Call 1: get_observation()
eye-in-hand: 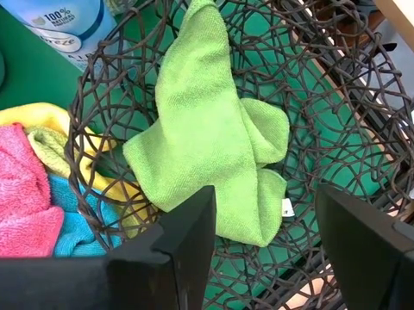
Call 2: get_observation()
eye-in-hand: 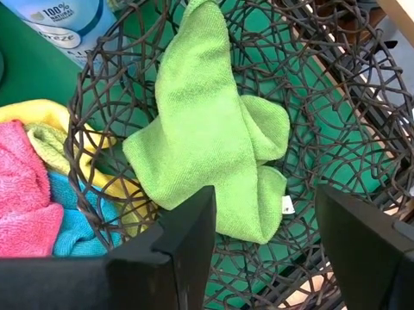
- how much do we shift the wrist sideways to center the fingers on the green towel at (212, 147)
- That's 3.4 centimetres left.
